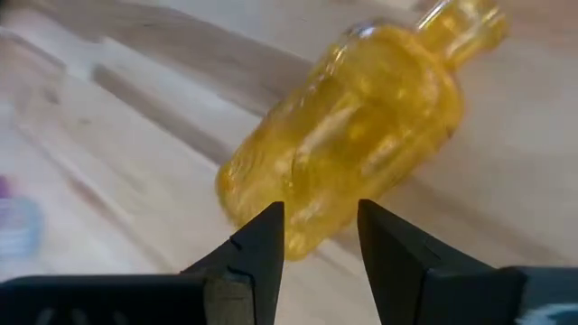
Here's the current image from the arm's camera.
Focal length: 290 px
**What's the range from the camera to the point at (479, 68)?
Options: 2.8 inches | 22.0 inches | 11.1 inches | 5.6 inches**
5.6 inches

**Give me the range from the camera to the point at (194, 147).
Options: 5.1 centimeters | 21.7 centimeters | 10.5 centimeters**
21.7 centimeters

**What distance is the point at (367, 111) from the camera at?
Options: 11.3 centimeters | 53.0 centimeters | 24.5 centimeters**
11.3 centimeters

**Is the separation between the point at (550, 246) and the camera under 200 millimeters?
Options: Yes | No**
Yes

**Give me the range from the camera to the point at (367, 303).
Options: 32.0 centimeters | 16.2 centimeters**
16.2 centimeters

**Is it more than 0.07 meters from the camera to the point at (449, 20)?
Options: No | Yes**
Yes

